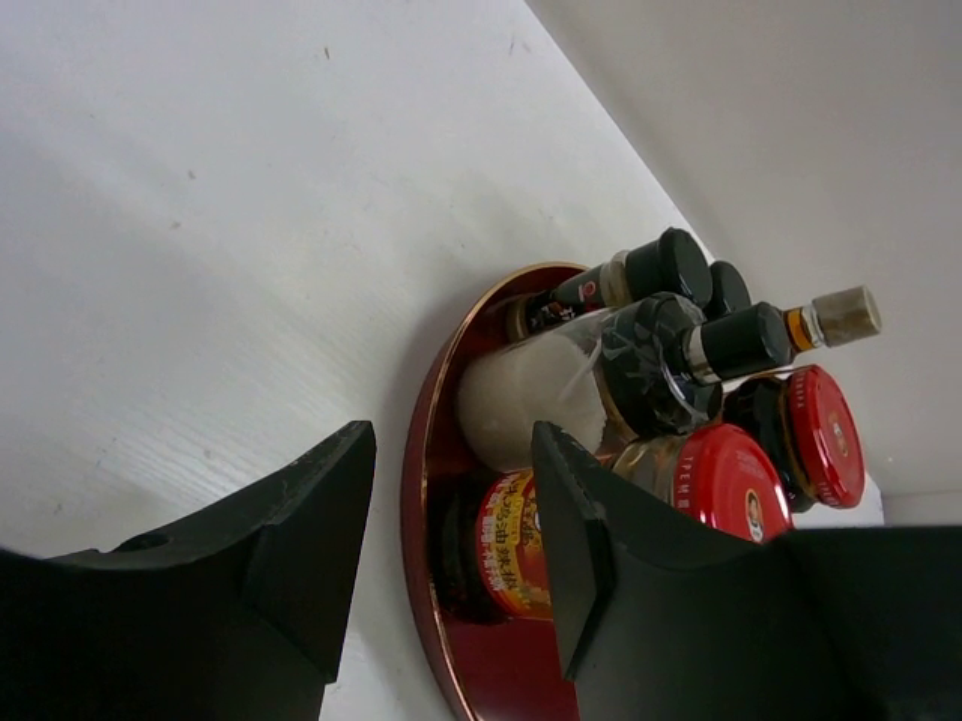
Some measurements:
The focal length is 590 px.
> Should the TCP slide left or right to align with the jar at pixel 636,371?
To grasp the jar at pixel 636,371, the jaws have to slide right.
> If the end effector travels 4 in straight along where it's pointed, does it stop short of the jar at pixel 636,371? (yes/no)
No
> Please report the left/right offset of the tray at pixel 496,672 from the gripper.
The sideways correction needed to align the end effector with the tray at pixel 496,672 is 0.7 in to the right.
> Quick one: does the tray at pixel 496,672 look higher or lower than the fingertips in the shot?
The tray at pixel 496,672 is lower in the shot.
